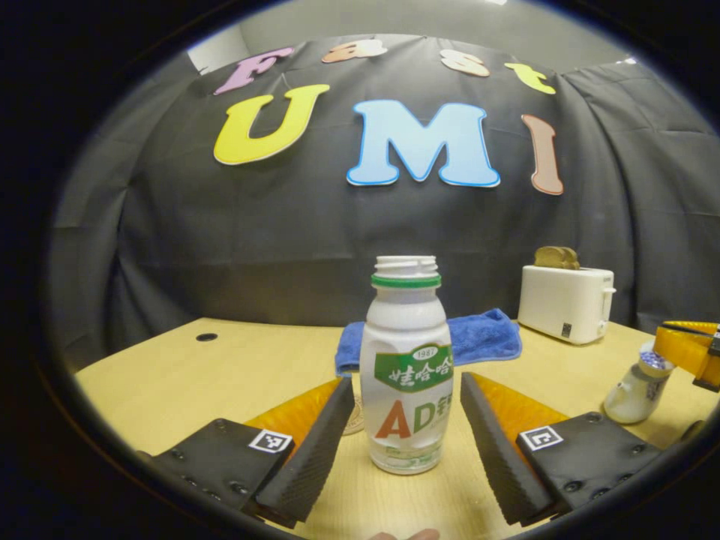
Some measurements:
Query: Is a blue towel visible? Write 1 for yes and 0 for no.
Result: 1
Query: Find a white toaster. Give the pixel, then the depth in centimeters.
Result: column 568, row 300, 34.4cm
